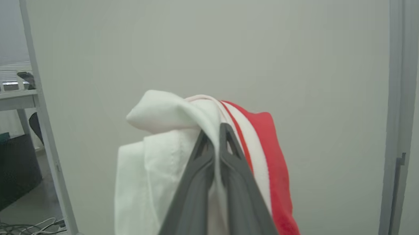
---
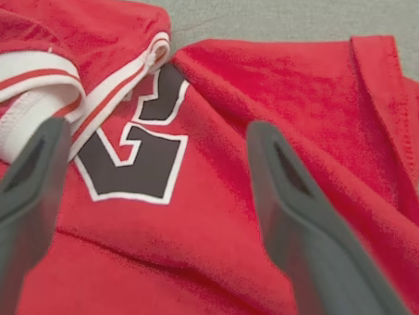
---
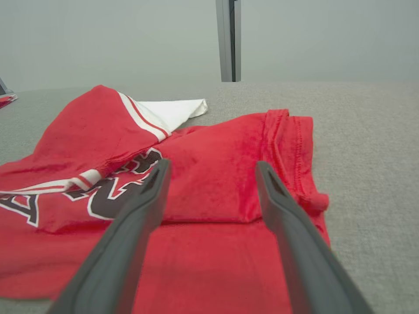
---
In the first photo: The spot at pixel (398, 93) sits 433mm from the camera.
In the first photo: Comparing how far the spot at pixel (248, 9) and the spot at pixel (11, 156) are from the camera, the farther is the spot at pixel (11, 156).
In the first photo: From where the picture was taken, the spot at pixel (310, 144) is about 495mm away.
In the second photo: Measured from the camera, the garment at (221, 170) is 180mm away.
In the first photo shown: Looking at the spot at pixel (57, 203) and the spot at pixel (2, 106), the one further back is the spot at pixel (57, 203).
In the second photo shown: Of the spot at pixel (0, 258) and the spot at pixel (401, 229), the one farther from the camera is the spot at pixel (401, 229).
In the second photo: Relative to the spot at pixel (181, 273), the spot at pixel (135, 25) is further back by 69mm.
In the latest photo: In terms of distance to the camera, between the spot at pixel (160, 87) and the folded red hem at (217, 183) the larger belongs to the spot at pixel (160, 87).
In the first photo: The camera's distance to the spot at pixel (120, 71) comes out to 561mm.
